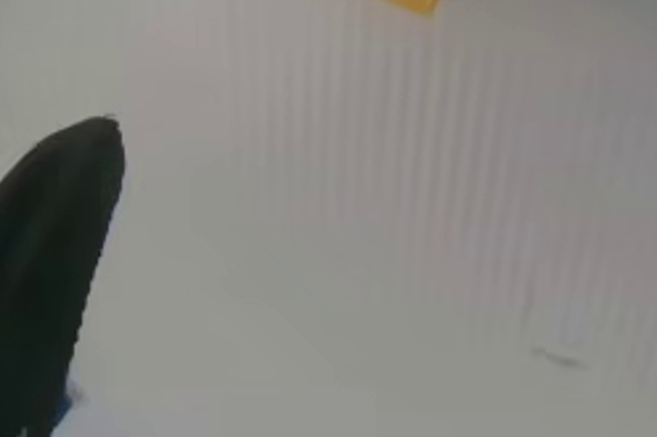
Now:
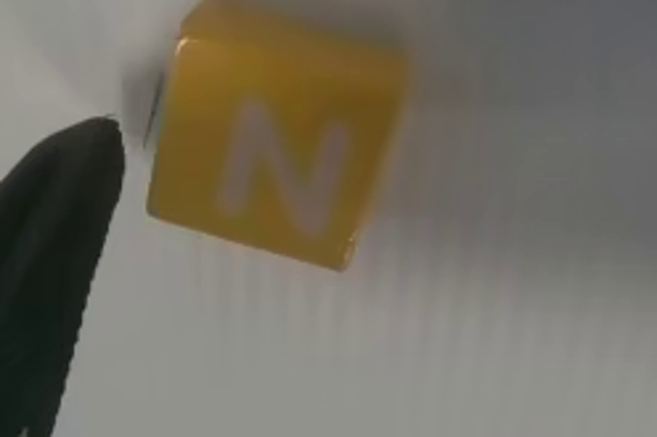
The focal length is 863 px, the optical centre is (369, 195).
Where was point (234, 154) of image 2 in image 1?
out of view
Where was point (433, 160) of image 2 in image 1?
out of view
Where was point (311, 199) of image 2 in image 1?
out of view
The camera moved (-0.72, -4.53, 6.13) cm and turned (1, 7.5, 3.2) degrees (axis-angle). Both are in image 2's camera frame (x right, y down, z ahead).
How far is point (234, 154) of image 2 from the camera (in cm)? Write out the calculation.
Same point in image 1: out of view, so can't triangulate
Estimated depth ≈ 11.3 cm
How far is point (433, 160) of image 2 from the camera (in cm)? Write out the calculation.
Same point in image 1: out of view, so can't triangulate
Estimated depth ≈ 12.8 cm
